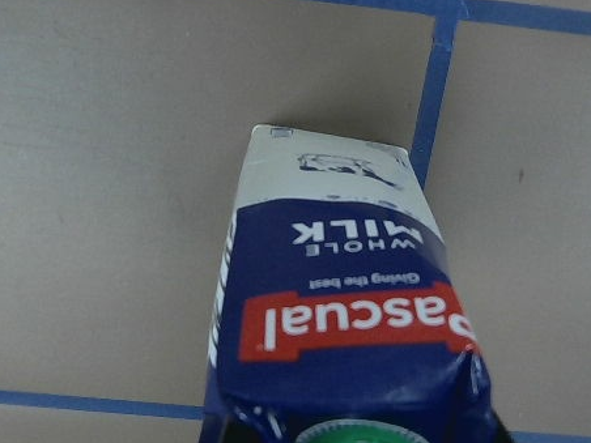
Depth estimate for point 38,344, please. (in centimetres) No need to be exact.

Approximately 34 centimetres.

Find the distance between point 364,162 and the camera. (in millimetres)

Approximately 234 millimetres.

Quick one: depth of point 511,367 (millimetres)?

Approximately 341 millimetres.

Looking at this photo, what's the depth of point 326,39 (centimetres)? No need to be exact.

Approximately 27 centimetres.

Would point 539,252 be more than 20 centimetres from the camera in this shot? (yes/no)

Yes.

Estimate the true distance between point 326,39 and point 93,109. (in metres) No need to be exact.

Approximately 0.11 metres.

